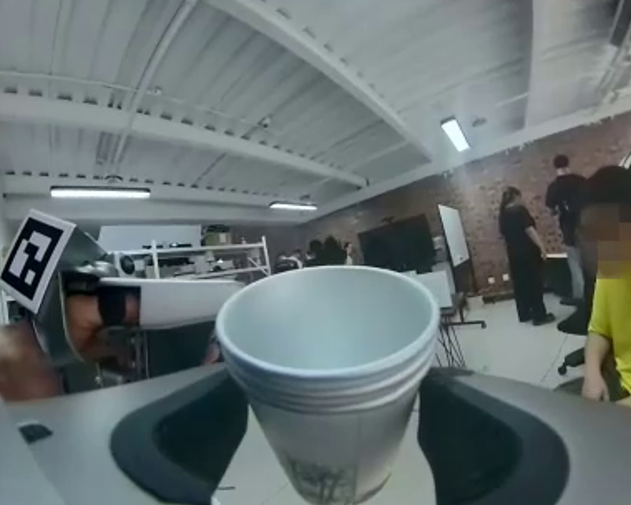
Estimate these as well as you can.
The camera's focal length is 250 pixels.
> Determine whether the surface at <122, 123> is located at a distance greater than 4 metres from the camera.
no
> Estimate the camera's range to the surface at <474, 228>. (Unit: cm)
about 375.9 centimetres
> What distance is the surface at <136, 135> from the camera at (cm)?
about 195.0 centimetres
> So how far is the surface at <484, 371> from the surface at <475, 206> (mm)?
about 2940 millimetres
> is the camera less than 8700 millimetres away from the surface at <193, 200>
yes
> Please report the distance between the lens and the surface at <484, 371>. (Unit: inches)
about 69.5 inches
